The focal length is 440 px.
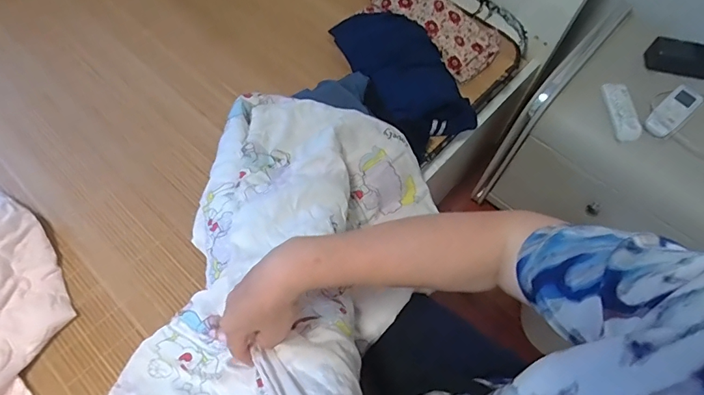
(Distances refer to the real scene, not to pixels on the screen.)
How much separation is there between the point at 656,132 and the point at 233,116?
0.84m

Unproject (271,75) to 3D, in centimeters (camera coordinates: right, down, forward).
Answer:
(-17.5, -26.7, 96.1)

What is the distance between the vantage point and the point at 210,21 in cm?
105.3

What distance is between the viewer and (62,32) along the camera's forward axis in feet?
3.29

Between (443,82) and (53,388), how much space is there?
870mm

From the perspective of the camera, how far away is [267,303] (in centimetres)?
39.9

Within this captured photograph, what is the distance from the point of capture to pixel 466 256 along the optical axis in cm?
39.6

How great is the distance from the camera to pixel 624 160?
91.1cm

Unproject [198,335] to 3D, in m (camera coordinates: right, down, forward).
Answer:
(-0.211, 0.190, 0.609)

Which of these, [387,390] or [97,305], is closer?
[387,390]

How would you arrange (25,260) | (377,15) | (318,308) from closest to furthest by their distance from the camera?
(318,308)
(25,260)
(377,15)

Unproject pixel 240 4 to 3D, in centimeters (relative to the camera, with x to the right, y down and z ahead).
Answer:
(-27.2, -47.2, 107.1)

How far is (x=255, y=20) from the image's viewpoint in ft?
3.42

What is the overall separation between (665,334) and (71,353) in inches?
29.27

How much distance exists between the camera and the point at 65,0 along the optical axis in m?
1.05

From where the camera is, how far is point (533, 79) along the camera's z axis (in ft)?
4.05

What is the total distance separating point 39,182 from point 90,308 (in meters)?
0.28

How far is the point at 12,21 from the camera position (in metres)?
1.00

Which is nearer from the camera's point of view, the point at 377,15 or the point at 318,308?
the point at 318,308

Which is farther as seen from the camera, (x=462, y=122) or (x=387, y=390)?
(x=462, y=122)

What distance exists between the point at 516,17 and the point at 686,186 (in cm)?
56.4

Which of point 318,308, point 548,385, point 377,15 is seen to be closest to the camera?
point 548,385

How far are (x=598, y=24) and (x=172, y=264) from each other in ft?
3.55
